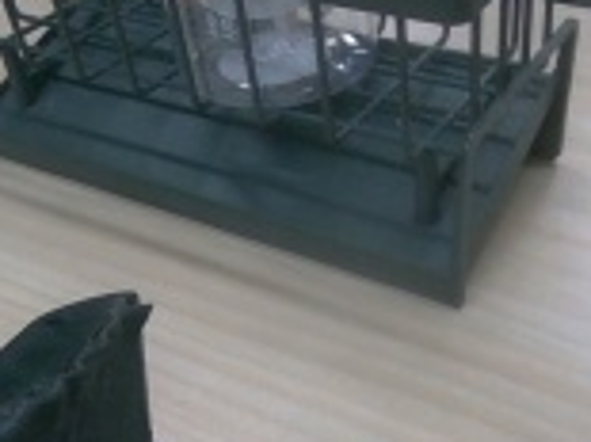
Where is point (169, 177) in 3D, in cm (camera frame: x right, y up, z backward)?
(-4.6, 1.6, -31.9)

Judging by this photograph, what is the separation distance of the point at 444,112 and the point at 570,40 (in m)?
0.051

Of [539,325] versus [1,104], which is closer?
[539,325]

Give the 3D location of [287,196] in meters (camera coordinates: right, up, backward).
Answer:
(-0.002, 0.008, -0.298)

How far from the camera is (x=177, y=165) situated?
0.322m

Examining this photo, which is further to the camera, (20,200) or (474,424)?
(20,200)

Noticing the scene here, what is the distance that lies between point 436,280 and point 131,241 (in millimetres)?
118

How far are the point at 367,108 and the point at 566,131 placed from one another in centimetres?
9.1

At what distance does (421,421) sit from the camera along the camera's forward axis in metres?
0.233

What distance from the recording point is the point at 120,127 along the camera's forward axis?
345 millimetres

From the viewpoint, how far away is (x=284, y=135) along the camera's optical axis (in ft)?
1.034

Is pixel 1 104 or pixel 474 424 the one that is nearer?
pixel 474 424

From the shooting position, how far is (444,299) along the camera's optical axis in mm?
268

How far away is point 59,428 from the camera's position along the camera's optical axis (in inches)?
2.98

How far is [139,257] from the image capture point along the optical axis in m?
0.308

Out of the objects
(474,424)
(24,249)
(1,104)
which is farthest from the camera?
(1,104)

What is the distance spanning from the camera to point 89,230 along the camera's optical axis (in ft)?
1.065

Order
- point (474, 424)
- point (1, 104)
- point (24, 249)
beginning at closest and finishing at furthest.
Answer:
point (474, 424)
point (24, 249)
point (1, 104)

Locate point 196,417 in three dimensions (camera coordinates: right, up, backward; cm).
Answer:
(-2.9, -5.8, -24.6)

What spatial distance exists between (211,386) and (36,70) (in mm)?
183

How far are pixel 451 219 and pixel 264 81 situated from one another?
2.95 inches

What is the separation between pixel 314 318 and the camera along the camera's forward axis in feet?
0.893

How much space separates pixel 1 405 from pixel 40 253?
0.254 metres
